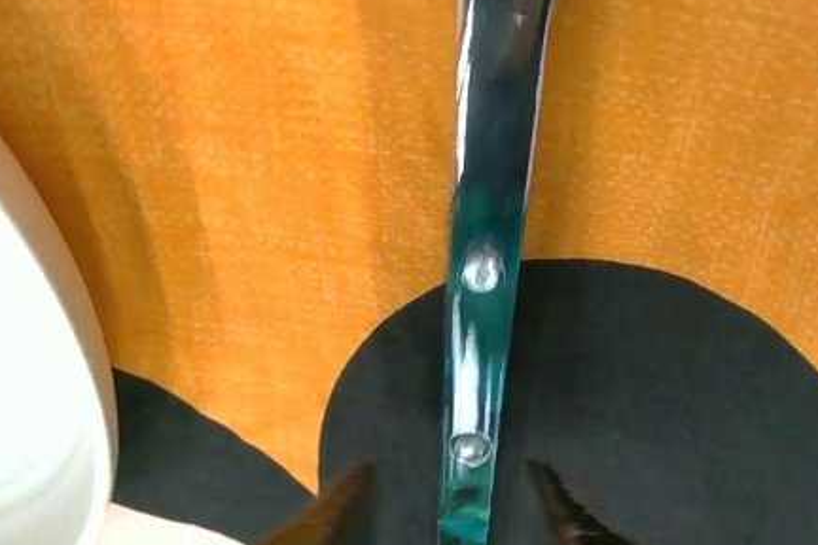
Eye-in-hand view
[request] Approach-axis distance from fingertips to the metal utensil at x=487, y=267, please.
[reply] approximately 1.1 centimeters
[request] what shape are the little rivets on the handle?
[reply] small and round
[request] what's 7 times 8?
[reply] it's 56
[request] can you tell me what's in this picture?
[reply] a shiny utensil handle with a teal green grip and two rivets lies on an orange and black patterned cloth, with part of a white dish at the left and blurry gripper tips at the bottom.
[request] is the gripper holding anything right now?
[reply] it doesn't look like it's holding anything, its tips are open on either side of the handle.
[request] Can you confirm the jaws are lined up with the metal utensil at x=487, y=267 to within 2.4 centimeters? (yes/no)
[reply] no
